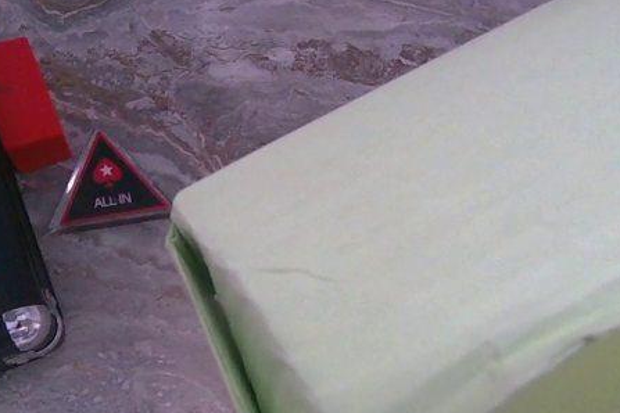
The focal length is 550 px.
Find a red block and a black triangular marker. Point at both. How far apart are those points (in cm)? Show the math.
Red block: pixel (28, 124), depth ≈ 27.6 cm
Black triangular marker: pixel (108, 190), depth ≈ 29.8 cm
Offset across the image ≈ 4.6 cm
Depth offset = 29.8 - 27.6 = 2.2 cm
Straight-line distance = √(offset across the image² + depth offset²) = √(4.6² + 2.2²) = 5.1 cm
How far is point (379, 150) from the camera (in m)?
0.09
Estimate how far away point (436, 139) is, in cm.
8.5
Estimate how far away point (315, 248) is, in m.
0.08
